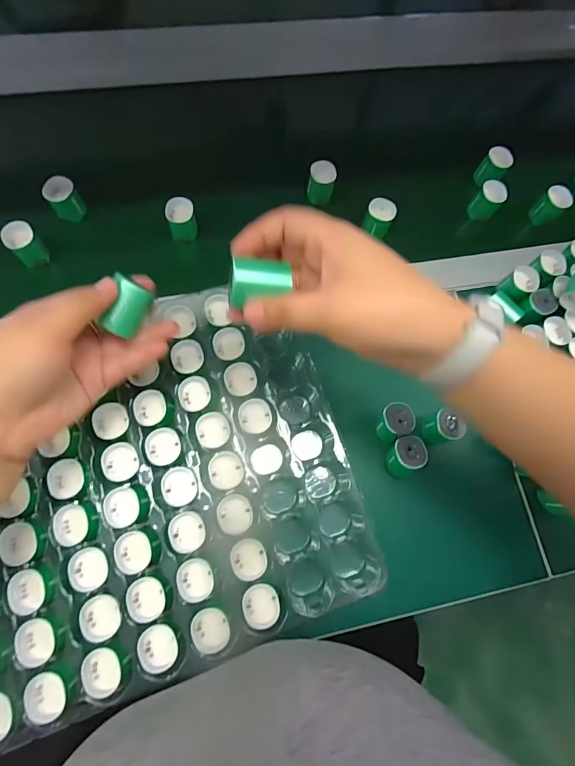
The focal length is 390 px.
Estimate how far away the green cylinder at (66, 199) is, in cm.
41.4
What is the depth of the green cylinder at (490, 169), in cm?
47.6
